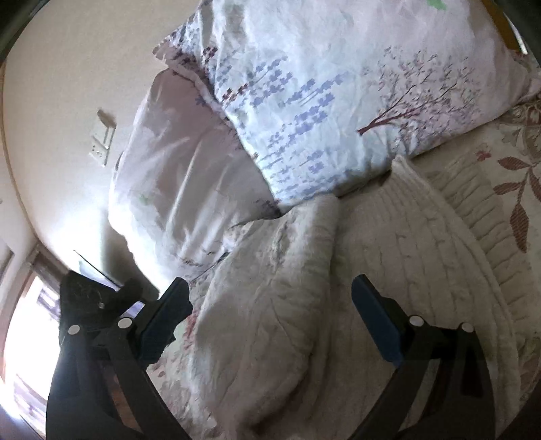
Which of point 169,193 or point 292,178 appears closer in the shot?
point 292,178

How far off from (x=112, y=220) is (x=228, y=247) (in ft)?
1.351

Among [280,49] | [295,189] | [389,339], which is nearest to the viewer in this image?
[389,339]

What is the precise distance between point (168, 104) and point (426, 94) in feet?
1.096

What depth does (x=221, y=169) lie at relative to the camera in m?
0.299

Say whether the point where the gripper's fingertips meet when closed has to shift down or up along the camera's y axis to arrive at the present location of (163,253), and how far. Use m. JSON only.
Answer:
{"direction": "down", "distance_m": 0.032}

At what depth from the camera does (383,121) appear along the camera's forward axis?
0.151 m

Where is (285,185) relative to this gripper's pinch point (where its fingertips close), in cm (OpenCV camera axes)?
(1.7, -7.8, 11.8)

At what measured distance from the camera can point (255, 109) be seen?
0.717 ft

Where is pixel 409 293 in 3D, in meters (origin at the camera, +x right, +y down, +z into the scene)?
(0.082, 0.044, 0.097)

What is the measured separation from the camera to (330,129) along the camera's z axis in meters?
0.182

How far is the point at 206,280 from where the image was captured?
15.79 inches

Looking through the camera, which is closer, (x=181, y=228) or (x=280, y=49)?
(x=280, y=49)

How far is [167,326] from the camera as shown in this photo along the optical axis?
0.268 feet

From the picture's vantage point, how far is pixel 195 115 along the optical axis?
26.9 cm

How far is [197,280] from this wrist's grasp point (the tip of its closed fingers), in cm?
36.4

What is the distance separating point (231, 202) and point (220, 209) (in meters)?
0.022

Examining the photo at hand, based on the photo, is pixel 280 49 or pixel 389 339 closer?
pixel 389 339

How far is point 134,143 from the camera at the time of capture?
294mm

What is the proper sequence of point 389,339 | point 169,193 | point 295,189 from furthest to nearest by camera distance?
point 169,193 → point 295,189 → point 389,339

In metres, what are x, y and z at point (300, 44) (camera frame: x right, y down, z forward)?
(0.030, -0.175, 0.151)

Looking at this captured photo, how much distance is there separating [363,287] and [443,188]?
115 mm

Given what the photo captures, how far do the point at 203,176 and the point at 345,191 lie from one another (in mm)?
207

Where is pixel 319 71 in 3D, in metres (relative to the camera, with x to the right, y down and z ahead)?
(0.046, -0.140, 0.156)

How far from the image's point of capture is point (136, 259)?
0.503 metres

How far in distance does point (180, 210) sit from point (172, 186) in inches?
1.64

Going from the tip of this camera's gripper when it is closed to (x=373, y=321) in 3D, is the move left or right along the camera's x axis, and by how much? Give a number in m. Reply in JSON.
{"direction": "right", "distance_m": 0.048}
